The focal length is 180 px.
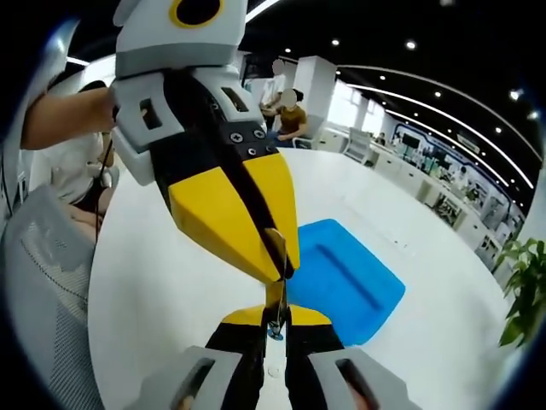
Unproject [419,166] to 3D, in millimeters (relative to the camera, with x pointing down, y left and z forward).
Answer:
(-1443, -4107, 3787)

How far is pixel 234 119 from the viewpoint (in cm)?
7.7

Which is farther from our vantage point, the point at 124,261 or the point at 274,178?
the point at 124,261

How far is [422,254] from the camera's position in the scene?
34.5cm

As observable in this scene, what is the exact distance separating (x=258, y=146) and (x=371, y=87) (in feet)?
18.857

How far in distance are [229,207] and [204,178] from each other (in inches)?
0.59

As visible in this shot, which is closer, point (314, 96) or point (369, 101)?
point (314, 96)

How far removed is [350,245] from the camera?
0.263m

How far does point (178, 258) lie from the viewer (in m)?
0.230

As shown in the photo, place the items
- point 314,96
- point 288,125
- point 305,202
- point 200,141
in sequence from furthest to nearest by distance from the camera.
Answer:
point 314,96 → point 288,125 → point 305,202 → point 200,141

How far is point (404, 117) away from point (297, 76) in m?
4.078

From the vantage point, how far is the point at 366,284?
0.237 metres

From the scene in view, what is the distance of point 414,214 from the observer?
1.778 ft

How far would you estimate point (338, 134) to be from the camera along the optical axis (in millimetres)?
2827

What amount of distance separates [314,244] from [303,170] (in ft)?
1.292

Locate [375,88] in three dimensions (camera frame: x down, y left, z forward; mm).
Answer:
(-3600, -2817, 3514)

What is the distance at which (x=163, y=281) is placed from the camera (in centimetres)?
19.3

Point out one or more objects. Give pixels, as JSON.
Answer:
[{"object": "tweezers", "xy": [275, 294]}]
